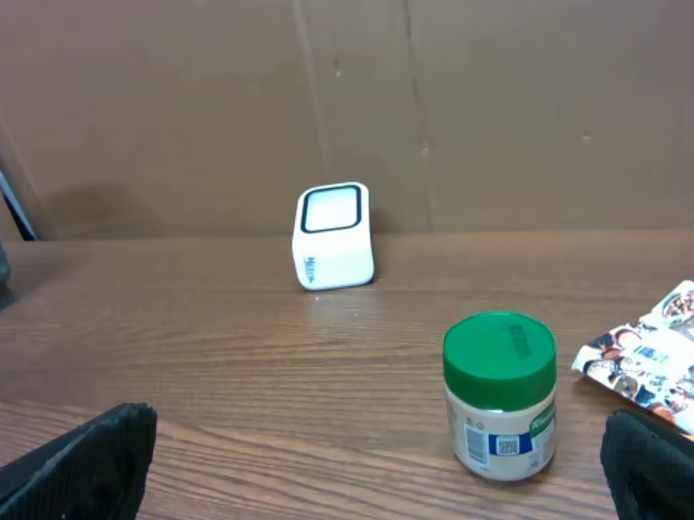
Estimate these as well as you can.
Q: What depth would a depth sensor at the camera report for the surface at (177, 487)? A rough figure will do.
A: about 0.33 metres
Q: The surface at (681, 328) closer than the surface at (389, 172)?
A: yes
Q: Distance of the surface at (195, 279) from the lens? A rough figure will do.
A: about 0.65 metres
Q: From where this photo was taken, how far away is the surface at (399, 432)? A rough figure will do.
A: about 0.33 metres
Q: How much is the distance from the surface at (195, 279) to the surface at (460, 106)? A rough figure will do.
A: about 0.41 metres
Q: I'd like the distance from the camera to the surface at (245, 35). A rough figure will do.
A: about 0.63 metres
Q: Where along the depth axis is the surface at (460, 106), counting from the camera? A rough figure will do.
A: about 0.56 metres
